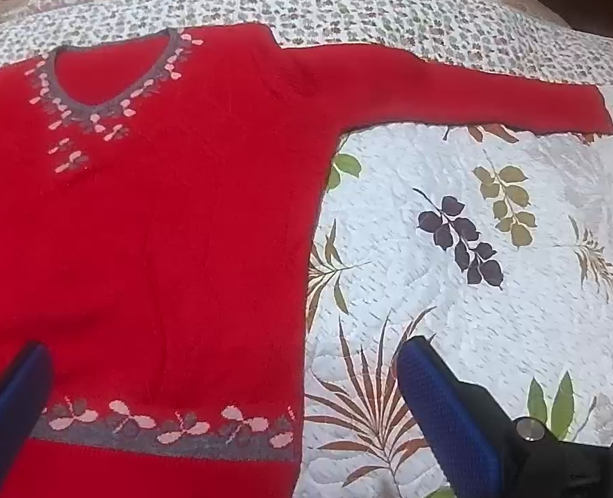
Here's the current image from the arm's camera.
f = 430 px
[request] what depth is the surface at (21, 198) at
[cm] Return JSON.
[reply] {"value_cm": 30.5}
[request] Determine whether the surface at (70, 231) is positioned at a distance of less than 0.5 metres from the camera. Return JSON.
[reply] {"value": true}
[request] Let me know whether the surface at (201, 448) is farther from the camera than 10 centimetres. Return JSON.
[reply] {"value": true}
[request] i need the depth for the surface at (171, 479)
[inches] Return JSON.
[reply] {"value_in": 8.9}
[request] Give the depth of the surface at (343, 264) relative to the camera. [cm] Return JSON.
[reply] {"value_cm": 30.2}
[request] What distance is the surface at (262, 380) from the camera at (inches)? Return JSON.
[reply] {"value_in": 10.3}
